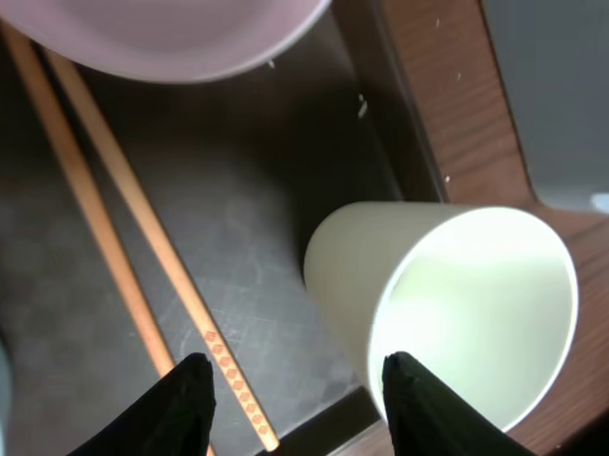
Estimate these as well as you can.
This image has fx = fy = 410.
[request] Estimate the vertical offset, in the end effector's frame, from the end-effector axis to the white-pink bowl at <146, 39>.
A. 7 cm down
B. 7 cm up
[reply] B. 7 cm up
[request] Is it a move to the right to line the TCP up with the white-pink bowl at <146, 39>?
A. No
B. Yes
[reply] A. No
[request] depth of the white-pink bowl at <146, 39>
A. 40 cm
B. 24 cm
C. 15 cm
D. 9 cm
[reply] C. 15 cm
